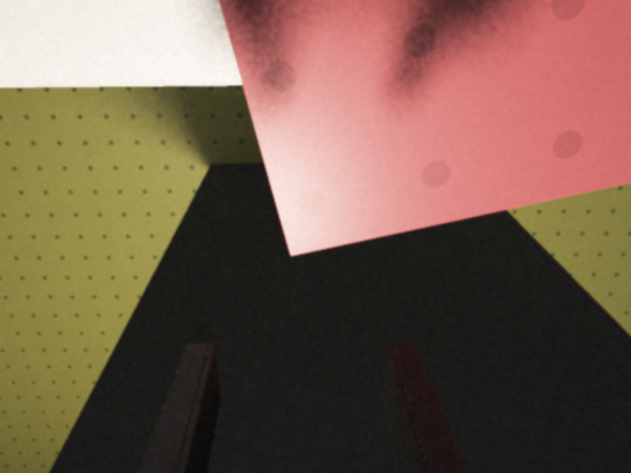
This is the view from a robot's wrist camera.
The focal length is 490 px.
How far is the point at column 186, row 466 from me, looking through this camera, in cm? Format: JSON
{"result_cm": 8.4}
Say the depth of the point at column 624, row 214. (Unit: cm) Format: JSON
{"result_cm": 116.1}
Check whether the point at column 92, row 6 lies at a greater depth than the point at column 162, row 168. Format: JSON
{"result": false}
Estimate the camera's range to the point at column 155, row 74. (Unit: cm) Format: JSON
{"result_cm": 19.0}
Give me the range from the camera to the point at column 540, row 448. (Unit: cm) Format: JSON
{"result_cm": 39.7}
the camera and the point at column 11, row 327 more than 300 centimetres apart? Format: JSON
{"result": false}
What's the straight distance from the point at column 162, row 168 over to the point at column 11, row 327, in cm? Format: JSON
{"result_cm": 63.0}
